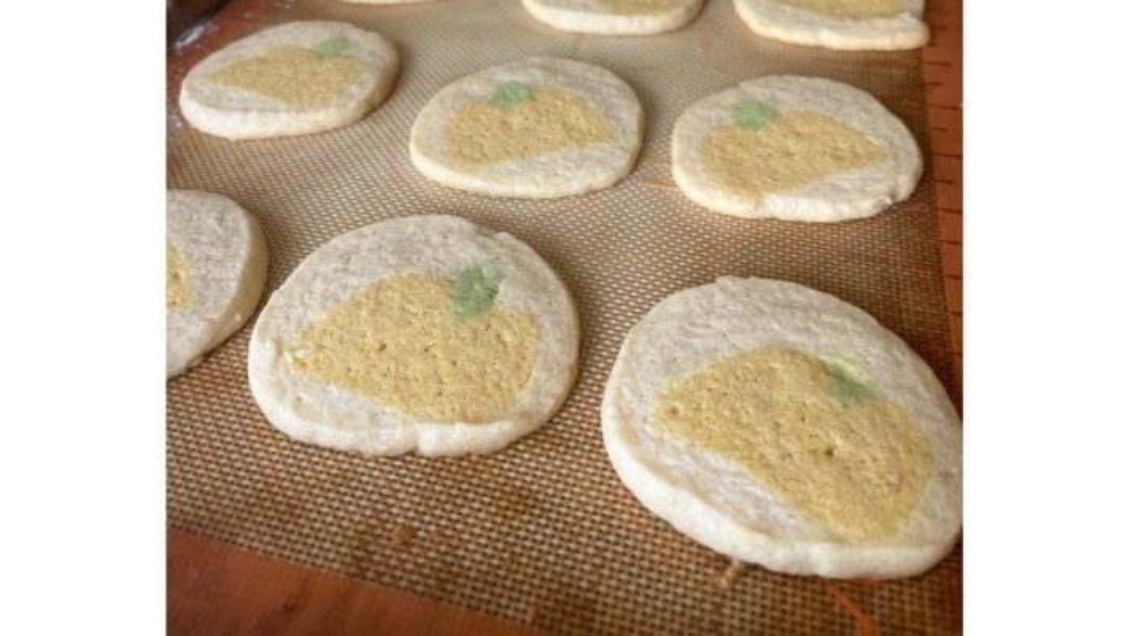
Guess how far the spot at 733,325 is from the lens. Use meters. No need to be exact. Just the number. 0.23
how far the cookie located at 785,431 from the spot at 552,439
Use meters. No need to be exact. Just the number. 0.04
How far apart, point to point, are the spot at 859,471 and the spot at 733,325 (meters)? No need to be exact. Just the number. 0.04
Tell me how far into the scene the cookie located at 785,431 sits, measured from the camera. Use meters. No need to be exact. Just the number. 0.21
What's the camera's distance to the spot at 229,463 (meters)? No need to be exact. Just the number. 0.21
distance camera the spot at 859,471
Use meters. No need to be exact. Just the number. 0.20
